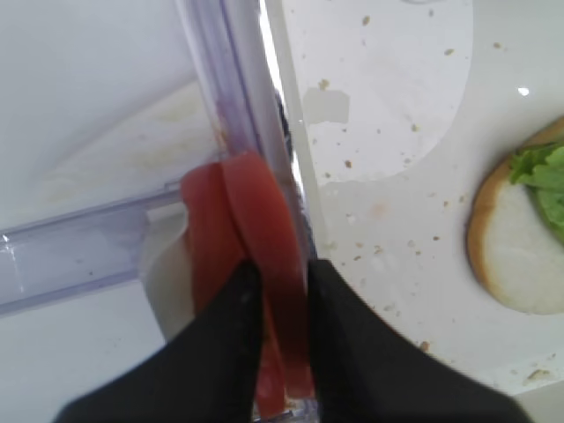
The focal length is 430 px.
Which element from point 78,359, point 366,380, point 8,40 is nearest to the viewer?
point 366,380

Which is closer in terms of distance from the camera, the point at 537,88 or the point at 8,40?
the point at 8,40

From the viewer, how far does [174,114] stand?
0.504ft

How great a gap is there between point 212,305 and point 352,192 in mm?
97

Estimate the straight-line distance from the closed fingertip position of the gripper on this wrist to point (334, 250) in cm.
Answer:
6.7

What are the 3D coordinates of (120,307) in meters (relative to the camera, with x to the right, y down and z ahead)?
(-0.068, 0.049, 0.182)

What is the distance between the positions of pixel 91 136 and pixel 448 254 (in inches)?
6.07

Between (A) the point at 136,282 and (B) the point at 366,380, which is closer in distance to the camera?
(B) the point at 366,380

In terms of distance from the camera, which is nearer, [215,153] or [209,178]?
[209,178]

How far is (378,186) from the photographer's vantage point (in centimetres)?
17.5

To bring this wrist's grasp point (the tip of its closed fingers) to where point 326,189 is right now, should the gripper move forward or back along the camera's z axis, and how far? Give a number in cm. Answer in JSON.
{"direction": "forward", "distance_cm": 5.1}

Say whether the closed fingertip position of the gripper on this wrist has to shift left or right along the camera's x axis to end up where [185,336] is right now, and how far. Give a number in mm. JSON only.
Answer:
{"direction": "left", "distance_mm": 19}

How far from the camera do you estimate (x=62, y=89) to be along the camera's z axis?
0.145 meters

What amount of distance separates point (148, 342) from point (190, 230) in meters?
0.096

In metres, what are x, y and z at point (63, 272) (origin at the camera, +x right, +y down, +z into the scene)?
(-0.087, 0.032, 0.172)

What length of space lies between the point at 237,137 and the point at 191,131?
0.055 feet

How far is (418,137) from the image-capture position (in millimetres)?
169

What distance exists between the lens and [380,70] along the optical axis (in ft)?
0.513

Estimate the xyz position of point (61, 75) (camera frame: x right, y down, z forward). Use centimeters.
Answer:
(-7.3, -3.8, 14.4)

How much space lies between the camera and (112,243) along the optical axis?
17.0 centimetres

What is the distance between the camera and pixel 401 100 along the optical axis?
162mm

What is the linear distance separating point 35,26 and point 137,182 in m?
0.059

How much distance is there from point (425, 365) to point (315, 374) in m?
0.046

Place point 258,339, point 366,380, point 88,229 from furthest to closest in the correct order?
point 88,229, point 258,339, point 366,380

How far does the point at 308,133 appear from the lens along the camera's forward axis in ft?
0.531

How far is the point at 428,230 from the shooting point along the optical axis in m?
0.187

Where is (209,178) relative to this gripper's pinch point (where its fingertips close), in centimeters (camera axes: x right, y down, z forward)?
(-2.2, -3.2, 0.2)
